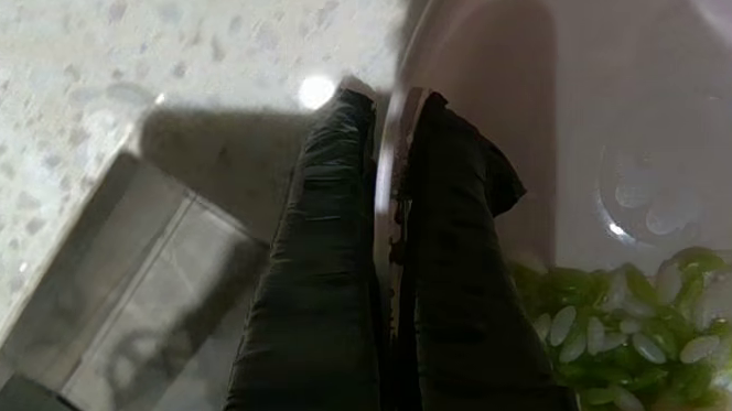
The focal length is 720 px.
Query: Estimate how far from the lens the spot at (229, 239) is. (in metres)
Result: Close to 0.147 m.
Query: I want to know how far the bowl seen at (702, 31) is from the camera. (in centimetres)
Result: About 15.6 cm.
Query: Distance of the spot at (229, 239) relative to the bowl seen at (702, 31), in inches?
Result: approx 4.3 in
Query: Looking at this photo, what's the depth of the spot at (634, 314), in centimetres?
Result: Roughly 16.6 cm from the viewpoint.
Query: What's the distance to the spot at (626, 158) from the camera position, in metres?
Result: It's roughly 0.164 m from the lens.
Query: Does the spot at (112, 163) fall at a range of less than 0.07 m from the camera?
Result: No.
